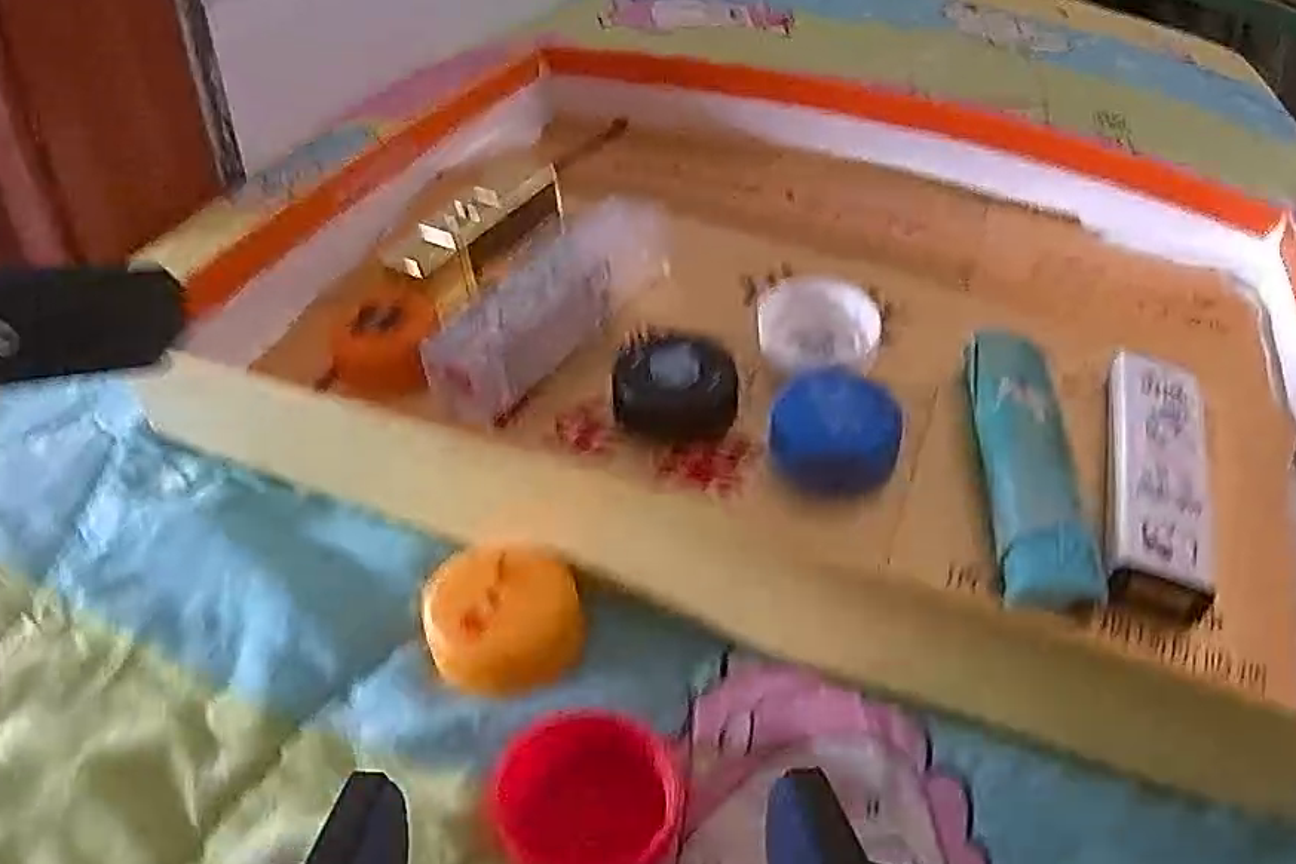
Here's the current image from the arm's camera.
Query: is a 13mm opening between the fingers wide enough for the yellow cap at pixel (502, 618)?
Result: no
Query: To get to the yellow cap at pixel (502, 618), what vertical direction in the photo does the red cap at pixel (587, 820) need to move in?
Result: up
